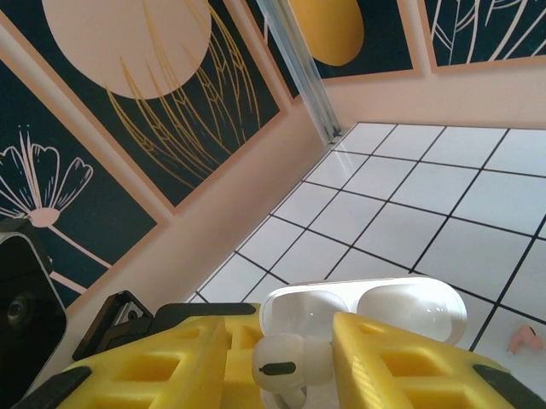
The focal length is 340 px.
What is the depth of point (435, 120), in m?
0.62
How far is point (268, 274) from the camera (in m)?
0.55
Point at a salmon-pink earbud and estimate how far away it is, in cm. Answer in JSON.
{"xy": [523, 340], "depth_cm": 32.0}
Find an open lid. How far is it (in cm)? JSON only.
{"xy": [374, 308], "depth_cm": 10.1}
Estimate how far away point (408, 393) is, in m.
0.06
